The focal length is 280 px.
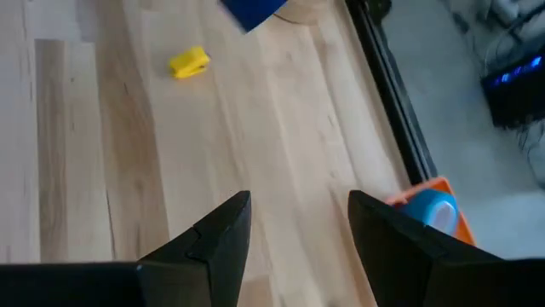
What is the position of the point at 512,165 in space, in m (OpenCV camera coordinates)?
(1.848, 0.087, 2.168)

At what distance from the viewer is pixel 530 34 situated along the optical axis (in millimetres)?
2482

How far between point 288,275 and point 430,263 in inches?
9.31

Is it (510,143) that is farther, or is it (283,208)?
(510,143)

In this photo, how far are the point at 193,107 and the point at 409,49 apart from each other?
2.208 m

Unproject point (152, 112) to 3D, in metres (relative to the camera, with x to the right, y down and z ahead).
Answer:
(-0.122, -0.040, 0.266)

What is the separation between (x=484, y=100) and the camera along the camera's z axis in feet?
7.574

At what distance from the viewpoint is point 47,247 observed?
20.2 cm

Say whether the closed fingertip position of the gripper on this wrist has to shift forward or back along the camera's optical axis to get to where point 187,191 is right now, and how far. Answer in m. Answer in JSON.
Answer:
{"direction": "forward", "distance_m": 0.148}

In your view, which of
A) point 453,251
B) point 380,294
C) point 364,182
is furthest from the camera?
point 364,182

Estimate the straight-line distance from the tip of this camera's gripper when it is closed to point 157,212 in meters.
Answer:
0.179

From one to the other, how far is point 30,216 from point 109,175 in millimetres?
58

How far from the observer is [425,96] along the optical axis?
6.426 feet

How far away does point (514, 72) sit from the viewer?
84.63 inches

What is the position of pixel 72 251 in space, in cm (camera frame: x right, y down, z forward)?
(-15.7, 7.4, 20.8)

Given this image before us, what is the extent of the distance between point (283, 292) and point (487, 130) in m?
2.542

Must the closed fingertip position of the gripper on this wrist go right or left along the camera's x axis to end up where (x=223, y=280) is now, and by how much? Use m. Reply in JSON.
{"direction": "left", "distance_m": 0.025}

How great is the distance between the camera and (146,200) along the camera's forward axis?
241 mm

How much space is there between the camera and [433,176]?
0.392 meters

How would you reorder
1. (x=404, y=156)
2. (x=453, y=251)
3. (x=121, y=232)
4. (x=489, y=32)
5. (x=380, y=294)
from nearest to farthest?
(x=453, y=251), (x=380, y=294), (x=121, y=232), (x=404, y=156), (x=489, y=32)

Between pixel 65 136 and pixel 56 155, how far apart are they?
18 mm

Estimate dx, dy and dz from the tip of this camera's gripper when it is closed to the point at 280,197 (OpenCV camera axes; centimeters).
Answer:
(-0.9, 2.8, 18.8)

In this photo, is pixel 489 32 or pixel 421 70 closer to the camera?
pixel 421 70

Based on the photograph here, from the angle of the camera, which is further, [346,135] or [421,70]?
[421,70]

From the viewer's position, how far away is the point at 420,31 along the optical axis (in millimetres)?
2227

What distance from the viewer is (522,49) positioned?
8.230 ft

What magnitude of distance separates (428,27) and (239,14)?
2672mm
